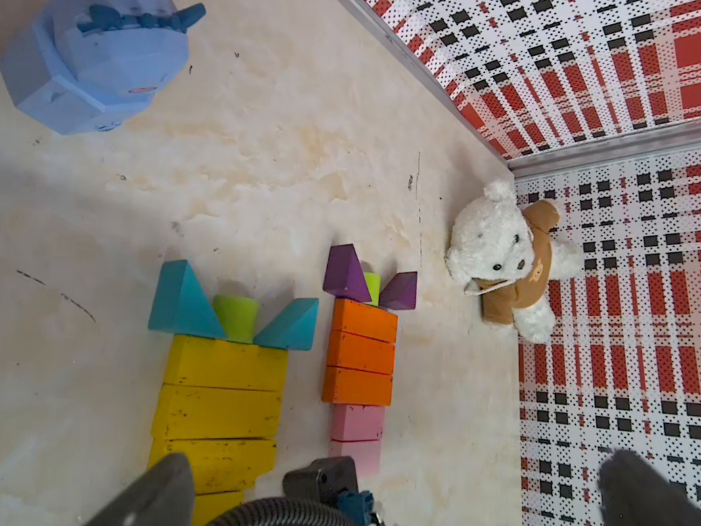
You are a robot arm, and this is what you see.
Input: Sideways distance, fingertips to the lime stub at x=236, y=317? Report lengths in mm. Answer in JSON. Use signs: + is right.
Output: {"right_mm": -116}
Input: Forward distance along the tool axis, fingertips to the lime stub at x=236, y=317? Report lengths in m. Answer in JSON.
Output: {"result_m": 0.199}
